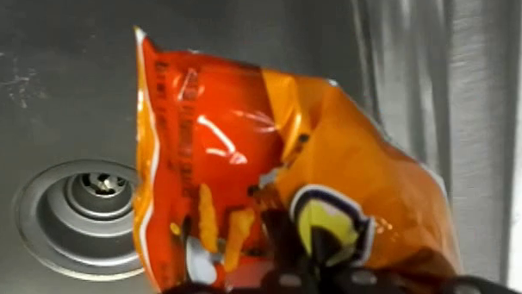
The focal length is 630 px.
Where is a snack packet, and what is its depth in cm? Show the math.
Pixel: (260, 141)
Opposite edges: (137, 159), (413, 159)
Size in the image = 413 - 137 = 276 px
Physical size ≈ 6.8 cm
Distance = focal length × physical size / size in the image = 630 × 6.8 / 276 = 15.5 cm
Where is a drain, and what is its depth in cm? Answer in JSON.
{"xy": [77, 197], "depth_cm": 47.7}
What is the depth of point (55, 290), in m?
0.499
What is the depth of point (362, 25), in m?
0.225
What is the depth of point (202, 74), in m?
0.159
